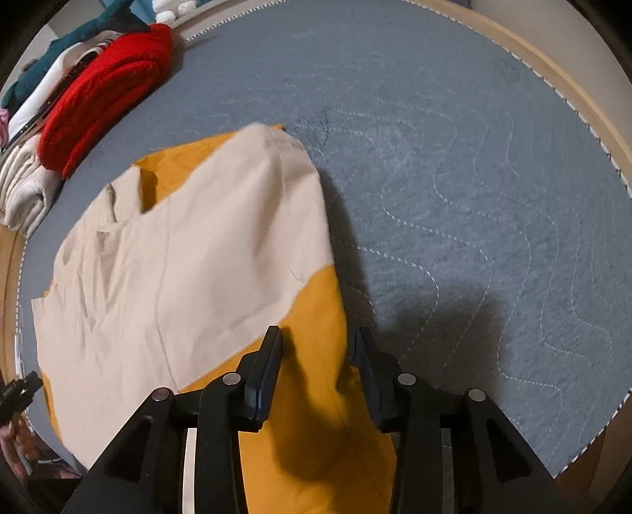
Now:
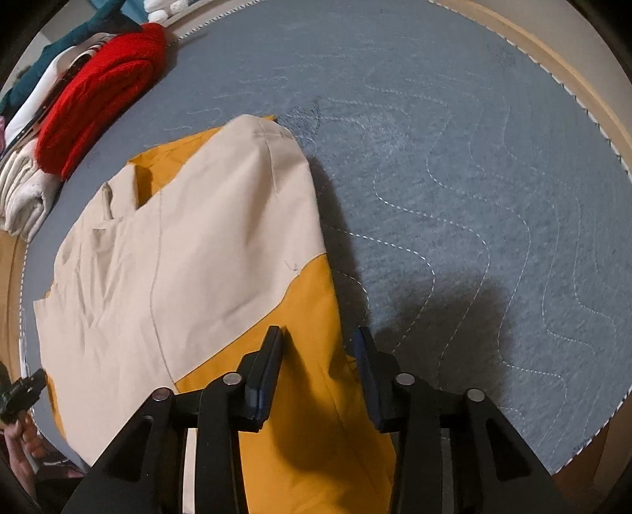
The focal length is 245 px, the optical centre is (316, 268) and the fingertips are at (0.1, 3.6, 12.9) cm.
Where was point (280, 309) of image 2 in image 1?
[287, 319]
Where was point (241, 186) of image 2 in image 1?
[252, 196]
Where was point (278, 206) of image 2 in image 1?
[288, 217]
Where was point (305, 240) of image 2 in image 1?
[313, 250]
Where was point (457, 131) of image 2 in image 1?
[463, 148]
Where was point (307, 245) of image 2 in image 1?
[315, 255]
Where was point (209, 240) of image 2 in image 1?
[218, 248]
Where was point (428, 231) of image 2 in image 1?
[434, 247]
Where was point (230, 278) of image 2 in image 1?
[238, 288]
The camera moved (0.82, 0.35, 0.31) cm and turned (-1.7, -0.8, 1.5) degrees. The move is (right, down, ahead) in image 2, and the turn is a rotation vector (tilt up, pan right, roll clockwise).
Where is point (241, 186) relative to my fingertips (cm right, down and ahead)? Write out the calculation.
In image 1: (252, 196)
Lens distortion: too large to triangulate
Estimated depth ≈ 14.5 cm
Right of the camera ≈ -4.8 cm
Down from the camera ≈ -5.2 cm
From the fingertips = (right, down, depth) − fingertips = (-4.8, -5.2, 14.5) − (0.1, 3.6, 12.9) = (-4.9, -8.8, 1.6) cm
Between the fingers? no
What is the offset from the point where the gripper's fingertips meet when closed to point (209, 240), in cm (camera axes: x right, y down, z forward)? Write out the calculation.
In image 1: (218, 248)
Lens distortion: too large to triangulate
Estimated depth ≈ 14.2 cm
Right of the camera ≈ -6.7 cm
Down from the camera ≈ -1.7 cm
From the fingertips = (right, down, depth) − fingertips = (-6.7, -1.7, 14.2) − (0.1, 3.6, 12.9) = (-6.8, -5.3, 1.3) cm
Between the fingers? no
